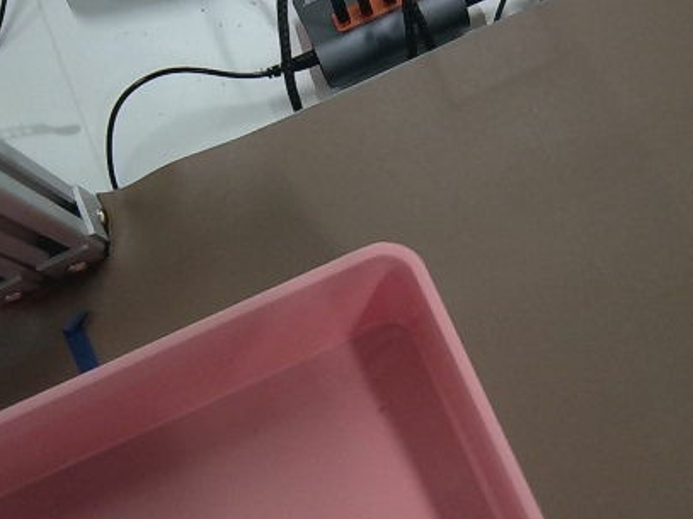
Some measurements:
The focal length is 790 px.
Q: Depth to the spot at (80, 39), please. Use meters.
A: From the viewpoint of this photo, the spot at (80, 39) is 0.532 metres away.
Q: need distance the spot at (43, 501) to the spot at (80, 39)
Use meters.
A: Measured in 3D, the distance from the spot at (43, 501) to the spot at (80, 39) is 0.314 metres.
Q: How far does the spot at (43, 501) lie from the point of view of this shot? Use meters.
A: The z-distance from the camera to the spot at (43, 501) is 0.358 metres.
